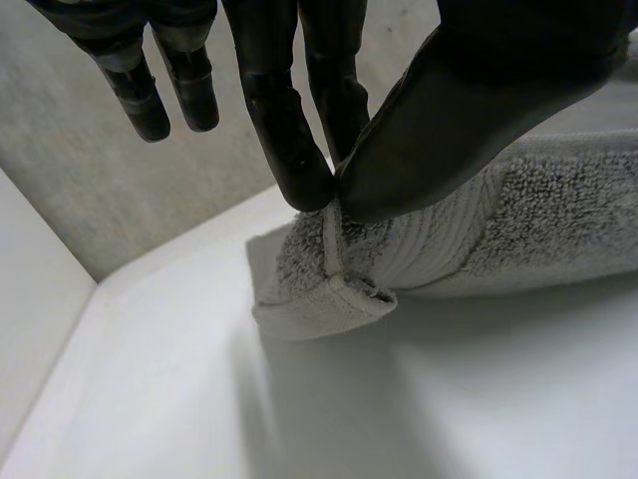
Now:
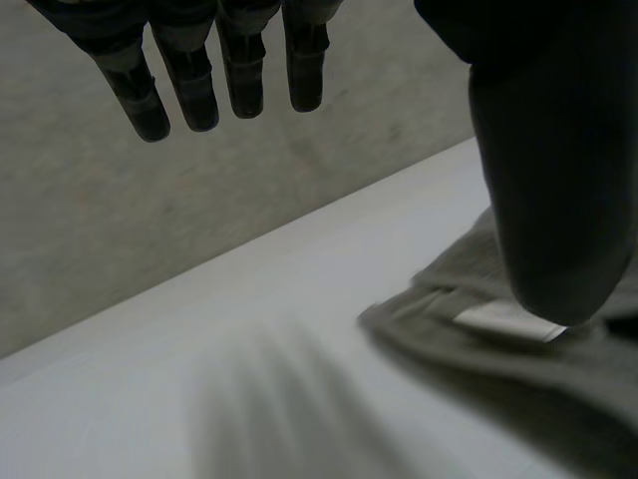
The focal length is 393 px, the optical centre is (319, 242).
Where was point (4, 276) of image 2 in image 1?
[126, 196]
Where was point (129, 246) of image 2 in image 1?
[218, 169]
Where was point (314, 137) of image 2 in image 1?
[376, 59]
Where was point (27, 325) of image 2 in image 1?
[145, 236]
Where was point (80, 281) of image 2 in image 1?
[182, 200]
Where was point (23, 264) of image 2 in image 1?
[138, 186]
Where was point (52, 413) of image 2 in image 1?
[192, 289]
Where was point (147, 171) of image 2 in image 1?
[229, 100]
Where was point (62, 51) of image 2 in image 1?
out of view
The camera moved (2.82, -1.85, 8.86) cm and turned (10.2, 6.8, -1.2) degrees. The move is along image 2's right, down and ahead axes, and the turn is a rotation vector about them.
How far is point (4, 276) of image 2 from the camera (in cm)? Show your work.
In image 1: (126, 196)
Lens distortion: small
Without the rotation = (126, 196) rotated by (-10.2, -6.8, 1.2) degrees = (66, 261)
Disparity in x = 66 - 4 = 62 px
Pixels from centre = 66 - 319 = -253 px
Depth = (focal length * move right - pixels from centre * move ahead) / disparity = (393 * 2.82 - (-253) * 8.86) / 62 = (1108.26 - (-2241.58)) / 62 = 3349.84 / 62 = 54.0 cm
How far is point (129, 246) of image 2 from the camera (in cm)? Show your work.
In image 1: (218, 169)
Lens distortion: small
Without the rotation = (218, 169) rotated by (-10.2, -6.8, 1.2) degrees = (170, 236)
Disparity in x = 170 - 129 = 41 px
Pixels from centre = 170 - 319 = -149 px
Depth = (focal length * move right - pixels from centre * move ahead) / disparity = (393 * 2.82 - (-149) * 8.86) / 41 = (1108.26 - (-1320.14)) / 41 = 2428.4 / 41 = 59.2 cm
